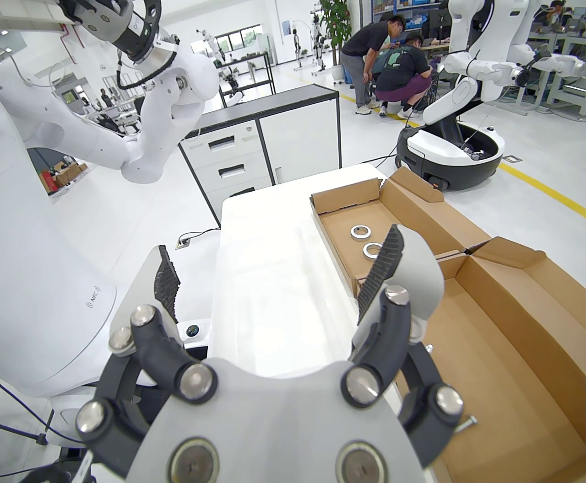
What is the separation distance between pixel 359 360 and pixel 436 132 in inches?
87.25

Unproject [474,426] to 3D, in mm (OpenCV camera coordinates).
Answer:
(260, 261, 260)

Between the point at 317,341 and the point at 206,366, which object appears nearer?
the point at 206,366

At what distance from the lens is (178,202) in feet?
7.72

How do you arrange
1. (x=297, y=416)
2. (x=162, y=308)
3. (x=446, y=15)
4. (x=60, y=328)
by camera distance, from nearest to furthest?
(x=297, y=416), (x=162, y=308), (x=60, y=328), (x=446, y=15)

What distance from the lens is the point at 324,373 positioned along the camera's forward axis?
0.06 m

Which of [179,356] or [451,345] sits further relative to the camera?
[451,345]

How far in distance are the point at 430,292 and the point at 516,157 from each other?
2.74 meters

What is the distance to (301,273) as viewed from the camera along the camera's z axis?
0.52 m

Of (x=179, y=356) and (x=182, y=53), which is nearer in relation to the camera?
(x=179, y=356)

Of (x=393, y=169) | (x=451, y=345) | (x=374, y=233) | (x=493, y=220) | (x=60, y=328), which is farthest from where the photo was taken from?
(x=393, y=169)

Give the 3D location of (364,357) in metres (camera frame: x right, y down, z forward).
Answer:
(0.025, 0.038, 0.064)

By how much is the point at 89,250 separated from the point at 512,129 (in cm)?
446.6

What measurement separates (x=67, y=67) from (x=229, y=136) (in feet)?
22.34

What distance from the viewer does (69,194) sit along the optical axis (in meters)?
3.36

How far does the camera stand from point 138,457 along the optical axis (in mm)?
46

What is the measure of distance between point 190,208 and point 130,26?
6.692 ft

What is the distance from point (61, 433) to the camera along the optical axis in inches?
13.33

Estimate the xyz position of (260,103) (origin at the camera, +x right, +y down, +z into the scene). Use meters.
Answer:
(-0.107, -0.637, 1.080)

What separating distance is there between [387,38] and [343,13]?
6.610 feet

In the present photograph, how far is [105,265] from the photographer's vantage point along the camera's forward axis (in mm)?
1793

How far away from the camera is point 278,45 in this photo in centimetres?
544.0

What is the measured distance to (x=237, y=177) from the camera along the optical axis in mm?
1104
